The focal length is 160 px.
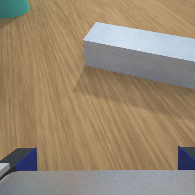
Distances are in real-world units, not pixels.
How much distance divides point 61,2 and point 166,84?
0.306 m

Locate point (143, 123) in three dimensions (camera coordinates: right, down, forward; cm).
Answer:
(4.8, 2.7, 16.7)

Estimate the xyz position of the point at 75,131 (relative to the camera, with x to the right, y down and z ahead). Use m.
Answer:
(-0.021, 0.034, 0.162)

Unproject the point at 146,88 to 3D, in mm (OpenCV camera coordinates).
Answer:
(61, -11, 198)

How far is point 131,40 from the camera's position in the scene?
0.647 feet

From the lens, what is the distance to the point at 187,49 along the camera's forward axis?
0.185 m

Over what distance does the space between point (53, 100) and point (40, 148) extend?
0.055 m

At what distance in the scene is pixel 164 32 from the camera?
285mm

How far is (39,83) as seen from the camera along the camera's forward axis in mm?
206

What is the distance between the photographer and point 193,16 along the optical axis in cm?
32.8

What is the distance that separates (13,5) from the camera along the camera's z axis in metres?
0.307

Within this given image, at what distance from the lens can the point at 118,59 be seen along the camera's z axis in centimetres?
20.2

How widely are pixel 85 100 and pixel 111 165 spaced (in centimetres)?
7.7

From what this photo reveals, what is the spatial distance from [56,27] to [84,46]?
0.126m

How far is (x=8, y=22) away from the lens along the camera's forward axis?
30.8cm

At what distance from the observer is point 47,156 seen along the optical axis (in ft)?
0.483
